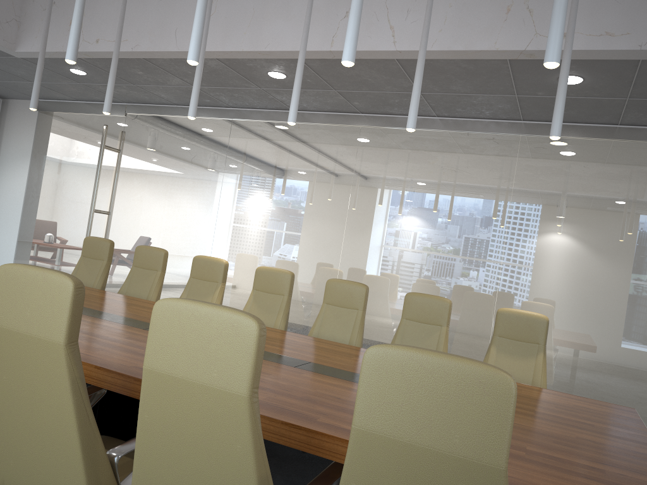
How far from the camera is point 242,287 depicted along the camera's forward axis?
785 cm

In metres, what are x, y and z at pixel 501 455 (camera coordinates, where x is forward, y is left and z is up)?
(1.47, -0.47, -0.56)

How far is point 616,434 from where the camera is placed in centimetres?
307

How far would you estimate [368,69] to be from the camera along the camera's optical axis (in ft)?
18.3

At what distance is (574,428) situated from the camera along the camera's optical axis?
10.0 ft

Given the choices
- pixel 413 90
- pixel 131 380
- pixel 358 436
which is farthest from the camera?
pixel 413 90

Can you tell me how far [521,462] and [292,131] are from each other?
606cm

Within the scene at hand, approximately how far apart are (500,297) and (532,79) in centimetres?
252

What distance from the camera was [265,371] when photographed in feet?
10.7

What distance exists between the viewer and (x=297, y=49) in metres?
5.32

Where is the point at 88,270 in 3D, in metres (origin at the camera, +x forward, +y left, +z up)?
(6.60, 2.77, -0.33)

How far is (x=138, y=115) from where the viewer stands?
29.0ft

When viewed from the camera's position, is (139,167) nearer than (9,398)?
No

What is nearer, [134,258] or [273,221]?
[134,258]

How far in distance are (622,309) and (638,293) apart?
0.23 meters

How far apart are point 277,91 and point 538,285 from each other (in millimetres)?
3839

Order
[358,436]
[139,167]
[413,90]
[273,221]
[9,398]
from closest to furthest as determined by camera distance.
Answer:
[358,436]
[9,398]
[413,90]
[273,221]
[139,167]

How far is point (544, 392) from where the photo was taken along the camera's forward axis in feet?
13.0

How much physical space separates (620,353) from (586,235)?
1308 mm

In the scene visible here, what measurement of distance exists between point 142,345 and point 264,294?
2.29 meters

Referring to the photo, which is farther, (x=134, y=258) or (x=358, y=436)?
(x=134, y=258)

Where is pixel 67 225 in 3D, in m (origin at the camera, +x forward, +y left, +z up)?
(9.24, 4.22, 0.28)

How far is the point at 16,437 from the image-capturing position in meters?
2.31
